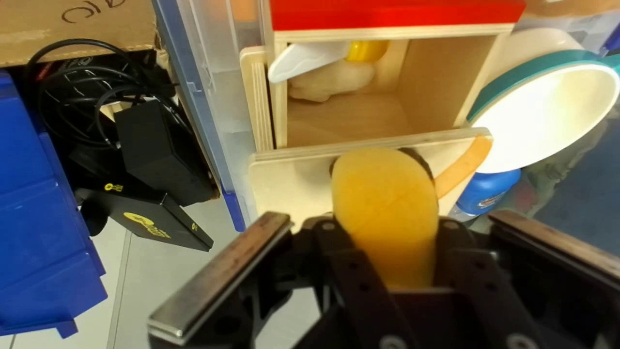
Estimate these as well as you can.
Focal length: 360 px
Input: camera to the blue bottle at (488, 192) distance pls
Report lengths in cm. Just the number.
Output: 40.4
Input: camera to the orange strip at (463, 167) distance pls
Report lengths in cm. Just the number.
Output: 23.2
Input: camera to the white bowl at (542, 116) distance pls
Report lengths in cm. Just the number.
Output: 32.1
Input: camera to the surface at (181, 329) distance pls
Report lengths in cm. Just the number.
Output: 7.9
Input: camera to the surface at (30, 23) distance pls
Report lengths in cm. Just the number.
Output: 44.5
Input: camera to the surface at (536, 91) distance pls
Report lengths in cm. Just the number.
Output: 29.2
